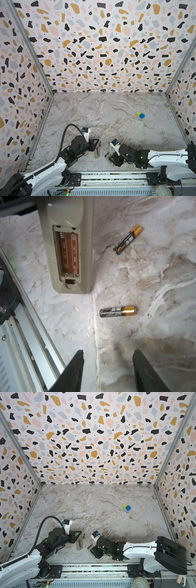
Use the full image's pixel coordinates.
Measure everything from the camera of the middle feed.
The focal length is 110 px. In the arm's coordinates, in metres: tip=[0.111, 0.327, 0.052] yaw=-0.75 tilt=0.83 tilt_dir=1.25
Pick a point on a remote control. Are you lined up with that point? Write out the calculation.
Remote control: at (68, 216)
Where the gripper would land if it went straight down: (120, 347)
Offset right in the picture ~ -0.019 m
Offset up in the picture ~ 0.109 m
Picture right, in the arm's axes = (cos(yaw), sin(yaw)) = (cos(-0.75), sin(-0.75)) = (0.732, -0.682)
Picture up, in the arm's axes = (-sin(yaw), cos(yaw)) = (0.682, 0.732)
Move = offset right * picture right + offset up * picture up = -0.019 * (0.732, -0.682) + 0.109 * (0.682, 0.732) = (0.060, 0.093) m
Target = tip + move = (0.111, 0.327) + (0.060, 0.093) = (0.171, 0.420) m
Length of the move = sqrt(0.060**2 + 0.093**2) = 0.111 m
Lined up (within 0.02 m)? 0.111 >= 0.02, so no
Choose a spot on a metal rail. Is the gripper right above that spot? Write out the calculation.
Metal rail: at (34, 331)
Where the gripper would land if it went straight down: (120, 347)
Offset right in the picture ~ -0.154 m
Offset up in the picture ~ 0.013 m
Picture right, in the arm's axes = (cos(yaw), sin(yaw)) = (cos(-0.75), sin(-0.75)) = (0.732, -0.682)
Picture up, in the arm's axes = (-sin(yaw), cos(yaw)) = (0.682, 0.732)
Move = offset right * picture right + offset up * picture up = -0.154 * (0.732, -0.682) + 0.013 * (0.682, 0.732) = (-0.104, 0.115) m
Target = tip + move = (0.111, 0.327) + (-0.104, 0.115) = (0.007, 0.442) m
Length of the move = sqrt((-0.104)**2 + 0.115**2) = 0.155 m
Lined up (within 0.02 m)? 0.155 >= 0.02, so no
